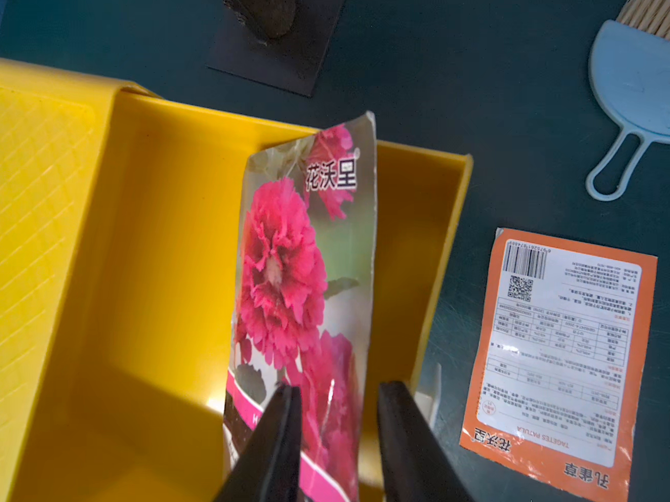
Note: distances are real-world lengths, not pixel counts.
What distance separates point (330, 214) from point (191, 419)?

14.5 cm.

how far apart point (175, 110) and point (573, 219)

29.5 cm.

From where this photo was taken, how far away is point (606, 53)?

26.6 cm.

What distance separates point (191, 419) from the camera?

19.4 cm.

